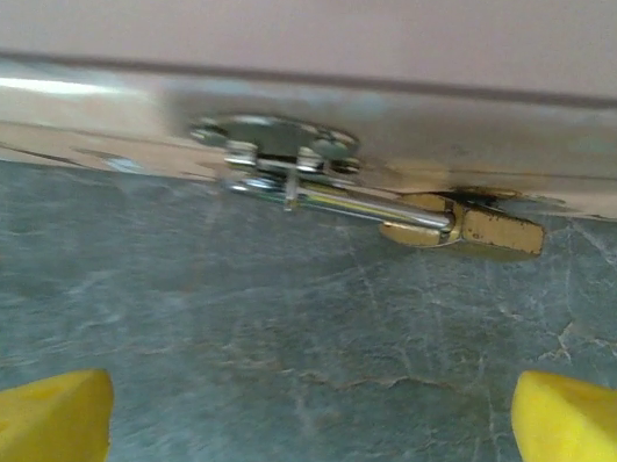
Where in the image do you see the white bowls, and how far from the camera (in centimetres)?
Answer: I can't tell, because I don't see any white bowls.
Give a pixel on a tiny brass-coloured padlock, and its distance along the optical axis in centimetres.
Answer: 465,228, 9.3 centimetres
